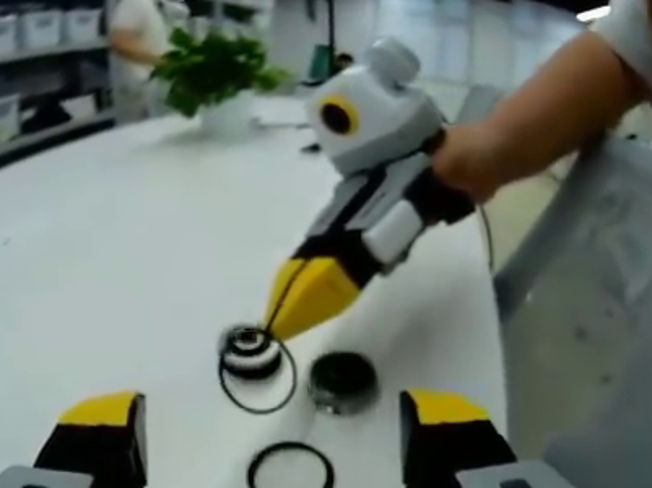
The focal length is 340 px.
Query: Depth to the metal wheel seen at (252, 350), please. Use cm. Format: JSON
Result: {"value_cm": 21.2}
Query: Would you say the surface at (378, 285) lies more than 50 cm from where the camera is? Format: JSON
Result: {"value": false}
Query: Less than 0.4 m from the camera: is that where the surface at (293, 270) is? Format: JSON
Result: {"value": true}
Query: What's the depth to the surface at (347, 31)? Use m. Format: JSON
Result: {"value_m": 4.647}
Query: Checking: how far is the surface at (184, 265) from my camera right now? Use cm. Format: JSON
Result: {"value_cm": 32.3}
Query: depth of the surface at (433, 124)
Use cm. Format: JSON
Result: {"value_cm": 20.9}
